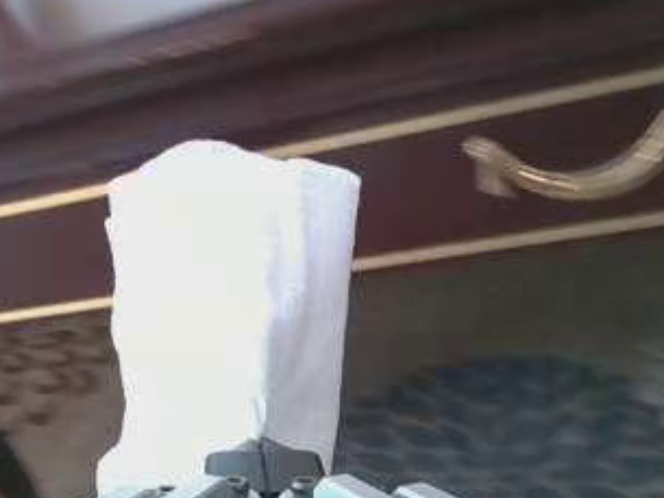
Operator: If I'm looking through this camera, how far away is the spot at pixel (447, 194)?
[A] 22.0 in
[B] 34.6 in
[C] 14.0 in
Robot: A
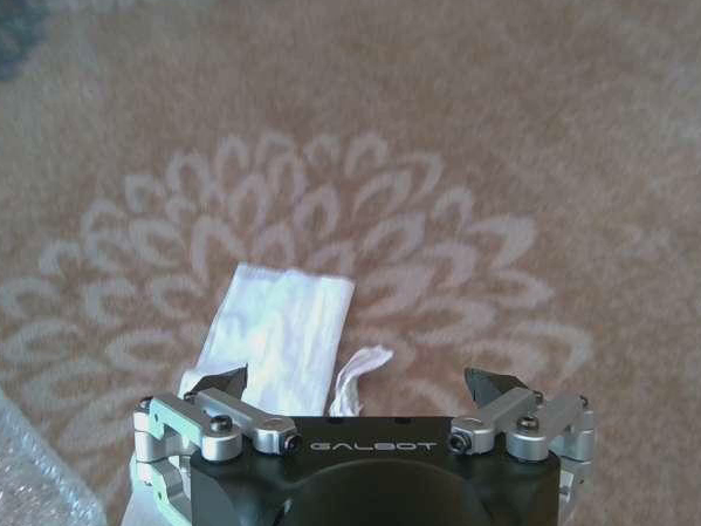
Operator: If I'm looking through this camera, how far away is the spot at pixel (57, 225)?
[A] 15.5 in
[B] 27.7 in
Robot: A
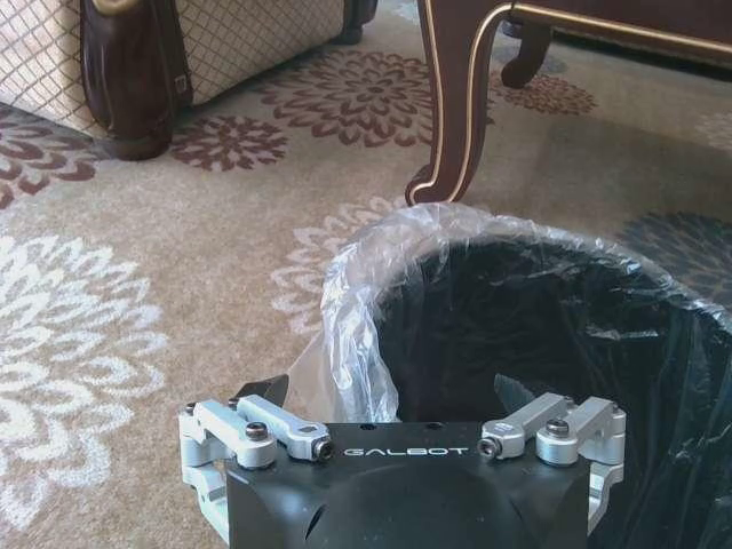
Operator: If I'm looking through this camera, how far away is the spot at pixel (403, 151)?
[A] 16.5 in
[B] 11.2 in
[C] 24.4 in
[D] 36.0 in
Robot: D
